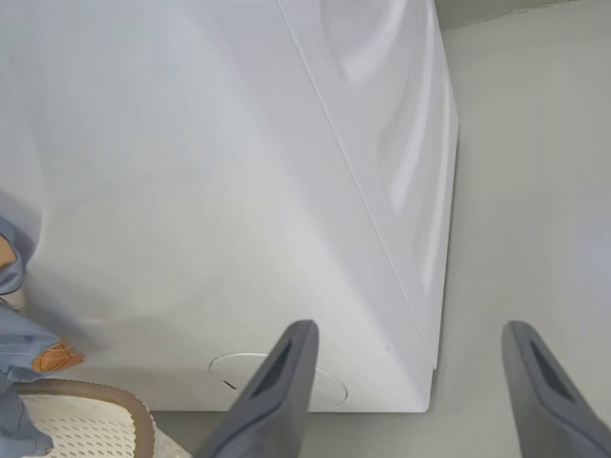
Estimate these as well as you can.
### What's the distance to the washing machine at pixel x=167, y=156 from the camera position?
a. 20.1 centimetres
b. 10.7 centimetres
a

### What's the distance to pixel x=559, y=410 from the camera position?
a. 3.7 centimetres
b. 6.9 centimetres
b

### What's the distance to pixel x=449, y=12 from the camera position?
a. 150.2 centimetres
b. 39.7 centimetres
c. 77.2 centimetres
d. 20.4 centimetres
c

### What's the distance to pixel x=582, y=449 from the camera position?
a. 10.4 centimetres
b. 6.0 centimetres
b

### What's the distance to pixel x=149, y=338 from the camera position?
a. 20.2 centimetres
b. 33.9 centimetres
b

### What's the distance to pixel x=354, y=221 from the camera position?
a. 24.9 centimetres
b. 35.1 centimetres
a

